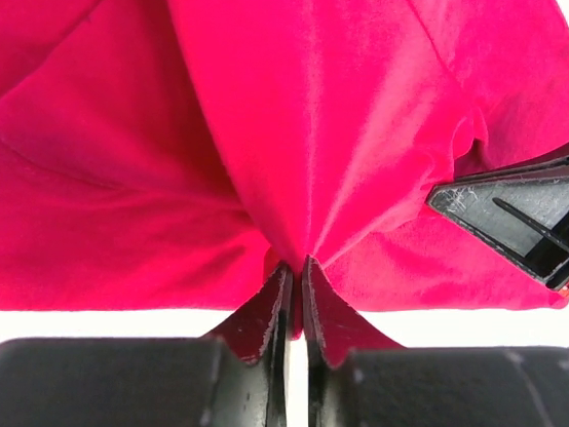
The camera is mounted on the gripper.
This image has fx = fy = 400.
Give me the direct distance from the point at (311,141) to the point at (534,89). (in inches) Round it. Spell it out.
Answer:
nine inches
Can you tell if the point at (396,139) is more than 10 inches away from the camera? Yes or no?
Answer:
no
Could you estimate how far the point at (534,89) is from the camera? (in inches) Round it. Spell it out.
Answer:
eleven inches
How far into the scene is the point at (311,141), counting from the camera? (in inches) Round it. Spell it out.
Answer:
six inches
